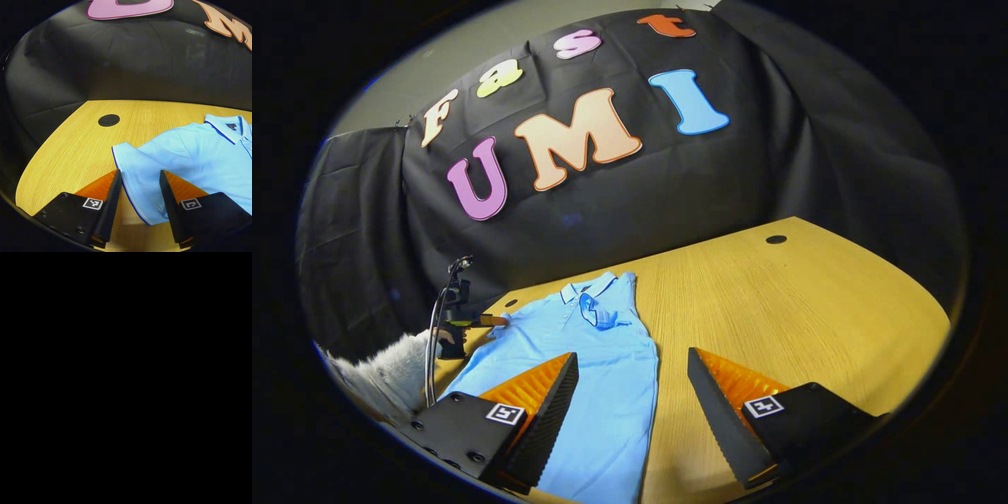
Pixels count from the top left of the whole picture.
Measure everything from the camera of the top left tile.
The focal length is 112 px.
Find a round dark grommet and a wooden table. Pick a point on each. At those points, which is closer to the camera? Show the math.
Round dark grommet: pixel (108, 120), depth ~ 27.0 cm
Wooden table: pixel (75, 147), depth ~ 19.1 cm
Compare the depths: 19.1 < 27.0
Answer: wooden table
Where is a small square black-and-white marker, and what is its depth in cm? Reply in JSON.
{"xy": [93, 203], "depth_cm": 6.1}
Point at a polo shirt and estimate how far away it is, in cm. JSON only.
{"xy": [215, 164], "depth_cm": 15.6}
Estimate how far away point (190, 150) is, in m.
0.190
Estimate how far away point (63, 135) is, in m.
0.218
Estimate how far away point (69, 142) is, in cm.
20.0
